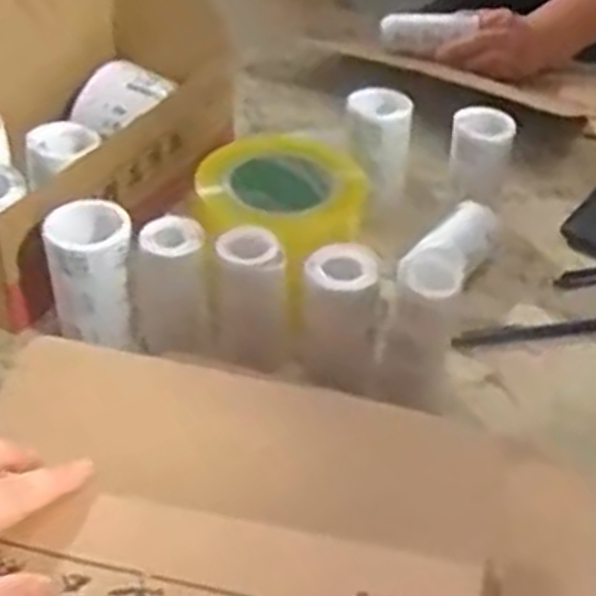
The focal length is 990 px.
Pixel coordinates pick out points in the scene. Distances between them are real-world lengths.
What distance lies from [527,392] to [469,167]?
0.217 meters

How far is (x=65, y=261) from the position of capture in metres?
0.669

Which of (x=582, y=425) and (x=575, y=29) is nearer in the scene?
(x=582, y=425)

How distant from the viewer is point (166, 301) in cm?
69.4

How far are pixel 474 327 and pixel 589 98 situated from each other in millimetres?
452

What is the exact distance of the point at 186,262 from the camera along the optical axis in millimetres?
675

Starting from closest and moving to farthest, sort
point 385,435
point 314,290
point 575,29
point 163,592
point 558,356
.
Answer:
point 163,592 < point 385,435 < point 314,290 < point 558,356 < point 575,29

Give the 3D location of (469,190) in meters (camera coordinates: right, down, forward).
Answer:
(0.146, -0.091, 0.835)

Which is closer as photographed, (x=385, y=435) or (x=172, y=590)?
(x=172, y=590)

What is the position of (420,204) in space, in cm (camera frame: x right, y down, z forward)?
(10.7, -8.1, 85.6)

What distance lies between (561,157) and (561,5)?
0.288 metres

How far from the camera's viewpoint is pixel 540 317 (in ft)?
2.526

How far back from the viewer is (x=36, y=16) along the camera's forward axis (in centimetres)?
79.6

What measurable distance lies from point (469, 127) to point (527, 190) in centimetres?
14.1

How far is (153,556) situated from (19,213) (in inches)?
13.41

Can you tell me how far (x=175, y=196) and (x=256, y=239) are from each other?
20.1 centimetres

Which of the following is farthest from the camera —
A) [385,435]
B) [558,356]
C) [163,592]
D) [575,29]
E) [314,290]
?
[575,29]

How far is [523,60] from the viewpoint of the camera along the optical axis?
1.126m

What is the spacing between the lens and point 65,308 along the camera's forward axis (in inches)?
27.25

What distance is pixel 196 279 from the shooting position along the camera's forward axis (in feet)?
2.239

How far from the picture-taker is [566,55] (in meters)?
1.171

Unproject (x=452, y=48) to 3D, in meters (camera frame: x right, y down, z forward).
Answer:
(0.171, -0.275, 1.090)

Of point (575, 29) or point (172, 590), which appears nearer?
point (172, 590)
